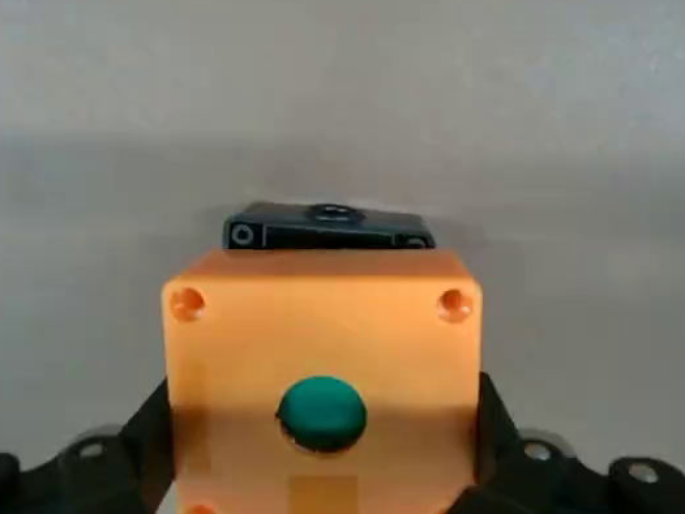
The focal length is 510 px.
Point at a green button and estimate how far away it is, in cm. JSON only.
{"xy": [322, 410], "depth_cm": 12.5}
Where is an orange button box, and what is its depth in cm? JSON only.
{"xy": [322, 343], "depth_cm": 12.2}
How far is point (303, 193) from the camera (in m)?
0.195
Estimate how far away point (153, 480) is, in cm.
11.2
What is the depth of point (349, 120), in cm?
18.9
